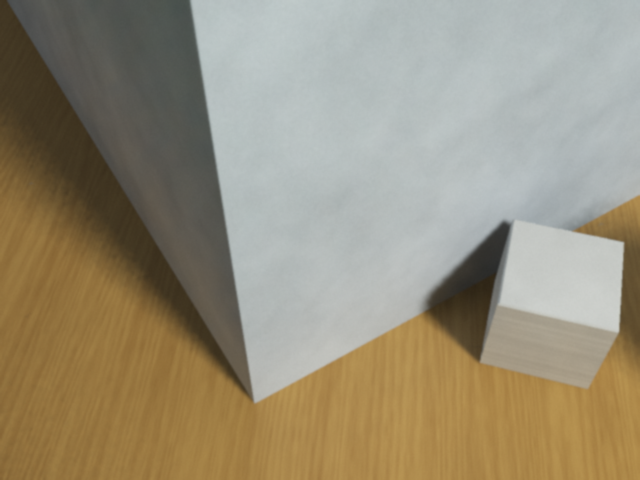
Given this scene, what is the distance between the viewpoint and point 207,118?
20.3 centimetres

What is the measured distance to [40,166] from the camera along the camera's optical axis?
0.418 m

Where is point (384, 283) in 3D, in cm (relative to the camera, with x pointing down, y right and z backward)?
(1.8, 2.7, -31.6)

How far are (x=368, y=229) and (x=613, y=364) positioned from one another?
0.453 ft

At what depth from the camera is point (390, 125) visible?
246mm

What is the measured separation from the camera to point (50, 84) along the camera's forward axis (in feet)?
1.516

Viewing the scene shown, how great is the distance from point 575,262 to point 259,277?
136 millimetres

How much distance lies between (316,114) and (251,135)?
0.021 meters

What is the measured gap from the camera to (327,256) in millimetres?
279

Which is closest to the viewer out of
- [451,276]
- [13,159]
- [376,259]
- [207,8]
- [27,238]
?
[207,8]

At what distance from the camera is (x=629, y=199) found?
398 millimetres

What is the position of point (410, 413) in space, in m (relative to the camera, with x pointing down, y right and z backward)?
(0.073, 0.038, -0.323)

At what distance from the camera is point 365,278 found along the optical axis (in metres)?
0.305

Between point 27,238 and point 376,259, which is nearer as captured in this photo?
point 376,259

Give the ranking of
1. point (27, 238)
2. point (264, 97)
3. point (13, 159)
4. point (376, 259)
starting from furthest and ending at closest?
1. point (13, 159)
2. point (27, 238)
3. point (376, 259)
4. point (264, 97)

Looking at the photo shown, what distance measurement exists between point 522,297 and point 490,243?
0.046 m

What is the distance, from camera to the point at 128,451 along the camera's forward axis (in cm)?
31.3

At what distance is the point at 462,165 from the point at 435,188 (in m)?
0.013

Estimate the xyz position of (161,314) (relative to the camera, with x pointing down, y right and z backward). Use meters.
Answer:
(0.035, -0.074, -0.356)

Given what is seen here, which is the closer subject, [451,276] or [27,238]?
[451,276]

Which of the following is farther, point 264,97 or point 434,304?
point 434,304

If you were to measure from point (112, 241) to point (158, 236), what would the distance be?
3.2cm

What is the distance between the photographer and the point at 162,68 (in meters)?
0.223
